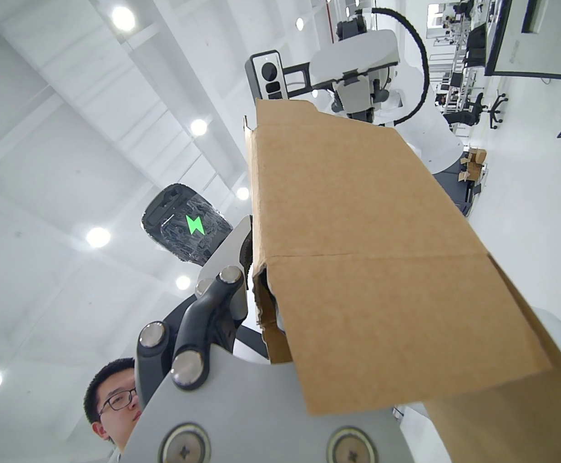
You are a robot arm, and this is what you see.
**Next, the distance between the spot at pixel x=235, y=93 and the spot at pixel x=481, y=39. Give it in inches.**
147.0 inches

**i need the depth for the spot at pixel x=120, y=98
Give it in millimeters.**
2594 millimeters

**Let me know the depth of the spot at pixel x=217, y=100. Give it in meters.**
3.676 meters

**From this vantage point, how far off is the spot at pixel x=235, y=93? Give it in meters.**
4.069 meters

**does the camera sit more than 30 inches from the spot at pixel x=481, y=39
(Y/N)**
Y

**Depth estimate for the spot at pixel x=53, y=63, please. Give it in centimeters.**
199.8 centimeters

